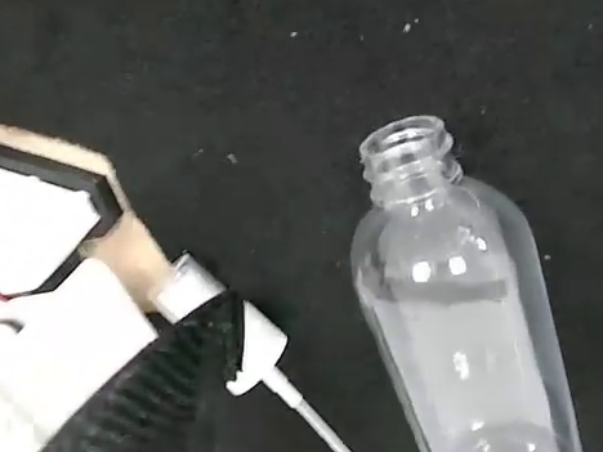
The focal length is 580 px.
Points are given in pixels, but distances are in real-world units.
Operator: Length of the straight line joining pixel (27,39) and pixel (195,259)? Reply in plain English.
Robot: The Euclidean distance from pixel (27,39) to pixel (195,259) measures 2.9 in.
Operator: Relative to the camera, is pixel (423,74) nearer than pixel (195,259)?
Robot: yes
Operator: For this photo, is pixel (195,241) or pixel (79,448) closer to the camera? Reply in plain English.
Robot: Comparing how far pixel (195,241) and pixel (79,448) are from the camera, the nearer is pixel (79,448).
